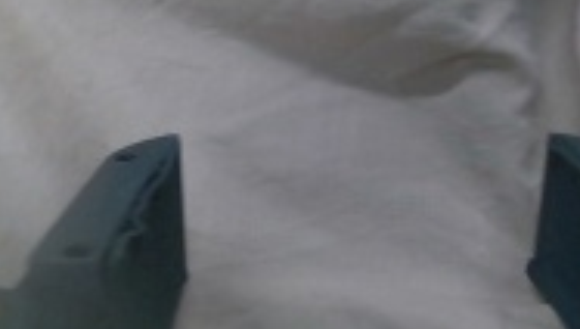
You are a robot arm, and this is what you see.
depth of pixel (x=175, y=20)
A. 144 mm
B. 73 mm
A.

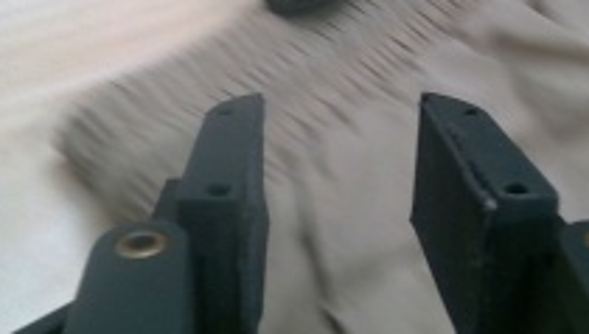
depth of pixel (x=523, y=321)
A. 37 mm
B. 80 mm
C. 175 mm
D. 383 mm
B.

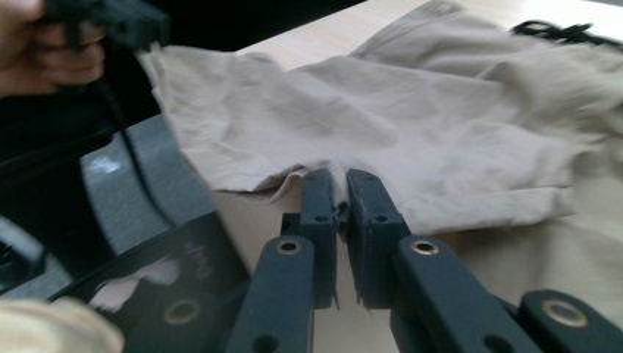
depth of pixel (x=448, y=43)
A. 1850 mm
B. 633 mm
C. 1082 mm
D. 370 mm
D.

